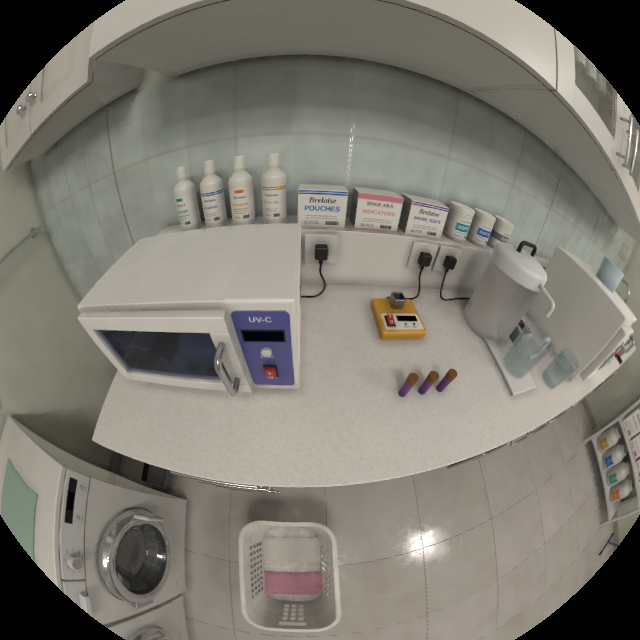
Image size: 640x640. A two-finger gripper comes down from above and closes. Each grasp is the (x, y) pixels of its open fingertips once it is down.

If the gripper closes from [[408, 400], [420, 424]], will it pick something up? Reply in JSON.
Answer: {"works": false, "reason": "misses"}

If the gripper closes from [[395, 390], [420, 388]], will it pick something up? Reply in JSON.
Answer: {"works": true}

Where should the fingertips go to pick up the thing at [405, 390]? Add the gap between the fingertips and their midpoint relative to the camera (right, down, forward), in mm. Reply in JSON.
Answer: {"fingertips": [[398, 380], [416, 392]], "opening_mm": 41, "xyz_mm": [163, 123, 387]}

